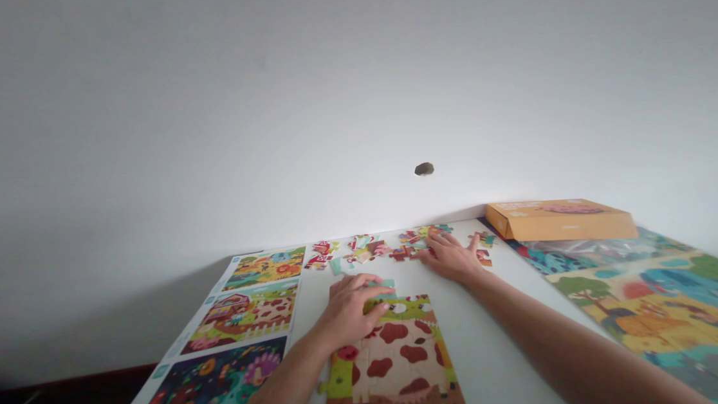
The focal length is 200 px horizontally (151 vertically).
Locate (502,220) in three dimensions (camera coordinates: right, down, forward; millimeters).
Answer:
(317, 55, 405)

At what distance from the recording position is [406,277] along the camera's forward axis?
0.383 metres

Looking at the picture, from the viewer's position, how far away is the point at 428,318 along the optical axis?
30.6 centimetres

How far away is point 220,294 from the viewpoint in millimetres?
439

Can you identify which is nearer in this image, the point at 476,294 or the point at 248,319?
the point at 476,294

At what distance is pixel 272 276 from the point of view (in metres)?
0.456

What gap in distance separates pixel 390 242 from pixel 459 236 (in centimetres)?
16.7

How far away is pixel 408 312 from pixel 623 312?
0.305 meters

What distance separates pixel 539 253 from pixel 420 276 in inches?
9.73

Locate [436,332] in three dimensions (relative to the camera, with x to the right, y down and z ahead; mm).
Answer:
(112, 245, 286)

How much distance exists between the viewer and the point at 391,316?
0.320 m

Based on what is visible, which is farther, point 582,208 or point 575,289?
point 582,208

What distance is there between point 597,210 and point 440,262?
359 mm

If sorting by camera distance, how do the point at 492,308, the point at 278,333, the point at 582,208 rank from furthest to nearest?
the point at 582,208 → the point at 278,333 → the point at 492,308

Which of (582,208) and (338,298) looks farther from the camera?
(582,208)

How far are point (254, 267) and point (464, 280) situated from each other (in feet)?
1.461

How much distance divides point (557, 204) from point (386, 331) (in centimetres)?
48.9

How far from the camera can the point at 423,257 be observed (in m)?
0.399

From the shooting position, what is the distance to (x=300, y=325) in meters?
0.339

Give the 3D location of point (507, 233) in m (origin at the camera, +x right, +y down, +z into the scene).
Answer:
(0.320, 0.089, 0.397)

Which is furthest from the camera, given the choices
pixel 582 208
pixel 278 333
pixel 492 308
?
pixel 582 208

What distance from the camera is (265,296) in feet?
1.344

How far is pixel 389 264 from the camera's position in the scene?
425mm
